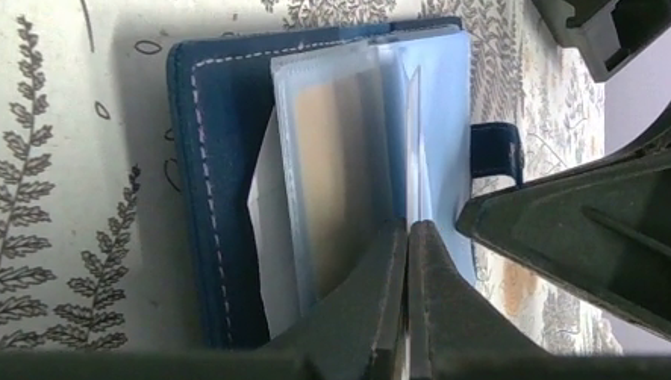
Input: the camera and the surface at (127,41) less than 2.5 inches apart? Write 1 for yes and 0 for no.
Output: 0
Input: How far does the surface at (647,186) lie from the point of view of this shot? Reply in plain English.
Output: The surface at (647,186) has a depth from the camera of 8.0 inches.
Input: Say whether the surface at (90,111) is located less than 7 inches from the camera that shot this. Write 1 for yes and 0 for no.
Output: 1
Input: Estimate how far from the lens the surface at (41,132) is. Reply in plain English.
Output: The surface at (41,132) appears at a camera distance of 3.8 inches.
Input: Find the distance between the surface at (185,309) and the camera. Reply in plain English.
Output: The surface at (185,309) sits 4.8 inches from the camera.
Input: What's the camera's distance to the surface at (256,108)? Reply in plain English.
Output: Along the camera's viewing axis, the surface at (256,108) is 4.5 inches out.
